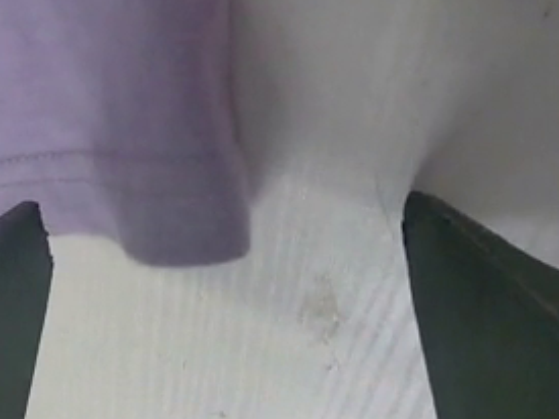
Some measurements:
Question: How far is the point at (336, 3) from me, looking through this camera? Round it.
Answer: 5in.

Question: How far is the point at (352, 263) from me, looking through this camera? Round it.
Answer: 7in.

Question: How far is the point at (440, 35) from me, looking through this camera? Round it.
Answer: 5in.

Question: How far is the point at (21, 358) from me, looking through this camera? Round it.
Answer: 5in.

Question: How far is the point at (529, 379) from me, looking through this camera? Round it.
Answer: 4in.

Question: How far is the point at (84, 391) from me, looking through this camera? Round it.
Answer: 9in.

